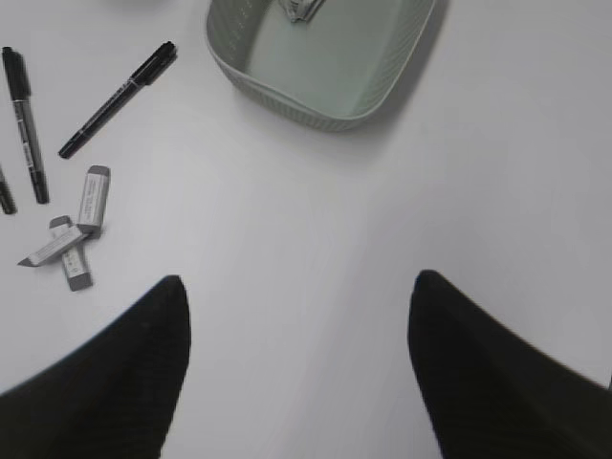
<question>Give me the depth of the black pen at (163, 57). Report lengths in mm. No need to be exact. Number only.</question>
<answer>419</answer>
<question>Calculate the distance from the black pen at (163, 57) to the eraser at (98, 174). Report lengths in mm. No need to be exact. Number only.</question>
<answer>117</answer>
<question>Please, the length of the eraser at (98, 174) (mm)? No need to be exact. Number only.</question>
<answer>61</answer>
